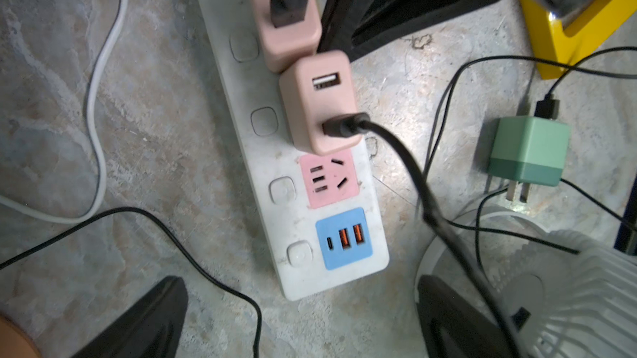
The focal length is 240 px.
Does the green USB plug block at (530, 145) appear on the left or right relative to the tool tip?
right
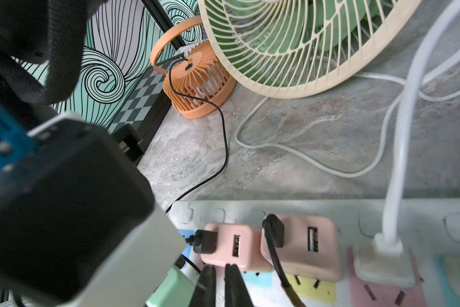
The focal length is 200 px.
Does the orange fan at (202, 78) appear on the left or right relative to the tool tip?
left
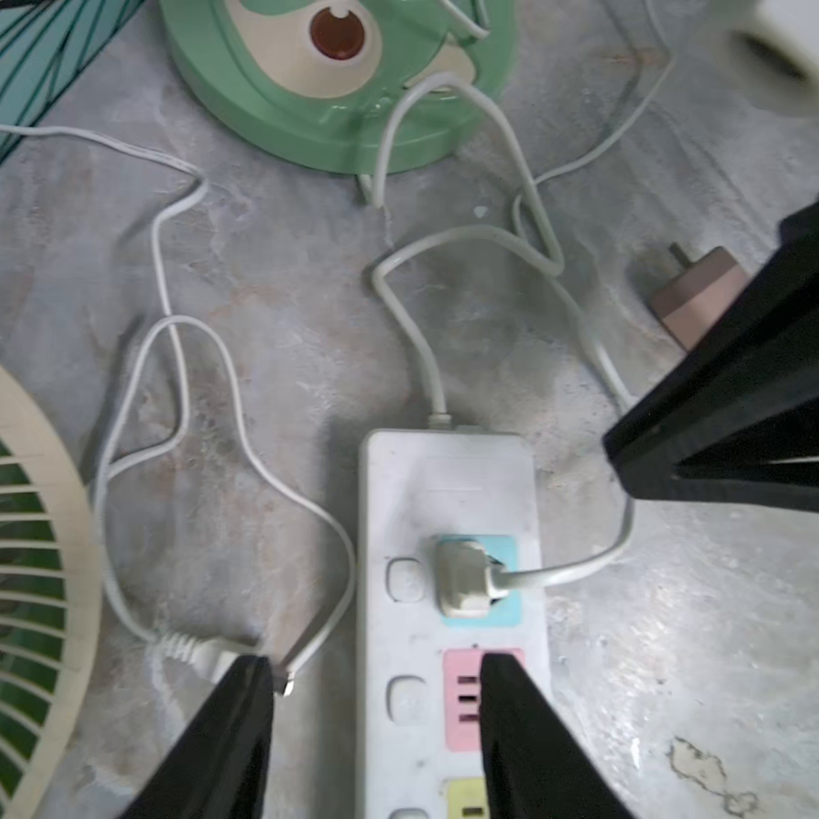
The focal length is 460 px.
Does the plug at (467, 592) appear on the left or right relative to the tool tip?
right
